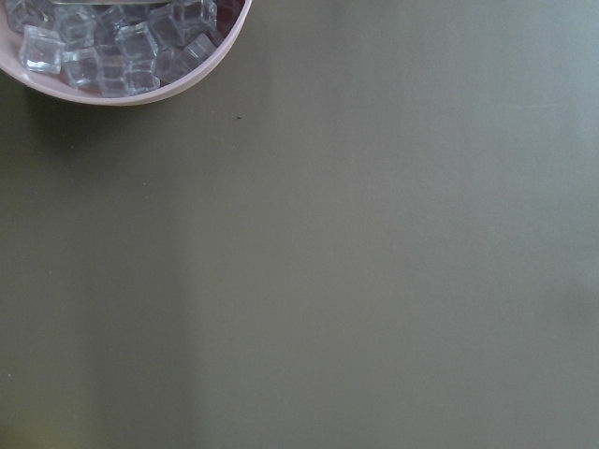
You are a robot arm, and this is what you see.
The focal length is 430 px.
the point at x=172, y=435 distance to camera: 37.9 centimeters
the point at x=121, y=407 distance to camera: 37.5 centimeters
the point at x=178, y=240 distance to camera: 37.4 centimeters
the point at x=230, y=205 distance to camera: 37.6 centimeters
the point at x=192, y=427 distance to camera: 38.0 centimeters
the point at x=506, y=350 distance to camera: 39.6 centimeters
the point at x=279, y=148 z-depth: 37.7 centimeters
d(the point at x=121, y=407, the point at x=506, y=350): 34.8 centimeters
